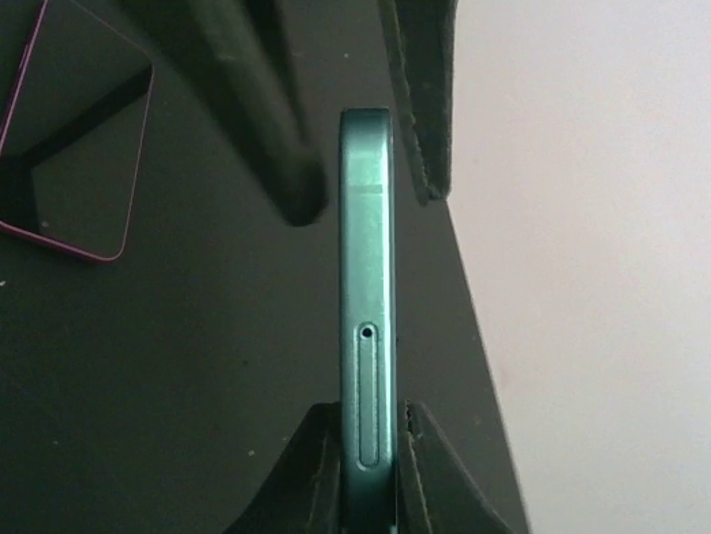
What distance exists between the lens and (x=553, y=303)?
673 mm

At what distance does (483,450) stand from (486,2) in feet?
1.860

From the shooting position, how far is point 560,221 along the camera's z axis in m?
0.661

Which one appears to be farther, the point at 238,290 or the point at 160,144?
the point at 238,290

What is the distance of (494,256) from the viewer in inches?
27.91

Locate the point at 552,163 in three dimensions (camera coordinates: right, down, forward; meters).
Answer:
(0.244, -0.129, 0.659)

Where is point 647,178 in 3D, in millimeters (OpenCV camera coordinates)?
(333, -101, 604)

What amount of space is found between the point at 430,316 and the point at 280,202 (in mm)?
526

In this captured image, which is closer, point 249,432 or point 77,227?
point 77,227

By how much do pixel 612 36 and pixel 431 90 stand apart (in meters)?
0.650

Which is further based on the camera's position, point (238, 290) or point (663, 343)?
point (663, 343)

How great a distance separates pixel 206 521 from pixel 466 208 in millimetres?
529

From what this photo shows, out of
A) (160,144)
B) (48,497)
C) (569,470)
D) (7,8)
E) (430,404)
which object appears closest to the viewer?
(48,497)

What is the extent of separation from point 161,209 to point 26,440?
5.79 inches

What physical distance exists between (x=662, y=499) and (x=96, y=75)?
0.710 m

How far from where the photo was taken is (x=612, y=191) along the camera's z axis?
626 mm

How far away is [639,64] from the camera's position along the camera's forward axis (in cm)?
59.8

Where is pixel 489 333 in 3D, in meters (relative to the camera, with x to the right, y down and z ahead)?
(0.179, 0.089, 0.722)

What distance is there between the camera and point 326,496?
2.60 inches

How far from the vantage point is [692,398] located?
23.62 inches

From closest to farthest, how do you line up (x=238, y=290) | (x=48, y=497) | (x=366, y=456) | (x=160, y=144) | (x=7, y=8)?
(x=366, y=456) → (x=48, y=497) → (x=7, y=8) → (x=160, y=144) → (x=238, y=290)

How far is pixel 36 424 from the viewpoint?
0.244 metres

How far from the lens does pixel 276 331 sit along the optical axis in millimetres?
391
